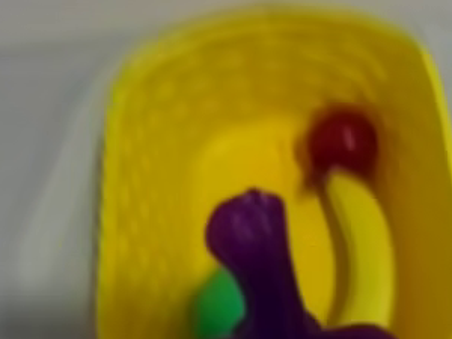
- What's the minimum gripper opening that fits around the small red fruit near 344,131? Tell me briefly.
- 1.9 inches or so.
- For this image, determine the depth of the yellow basket. Tell me briefly.
- Approximately 15.7 inches.
- Judging from the image, how far is the banana near 365,306 from the green fruit near 220,297? Tell me briefly.
- 3.5 inches
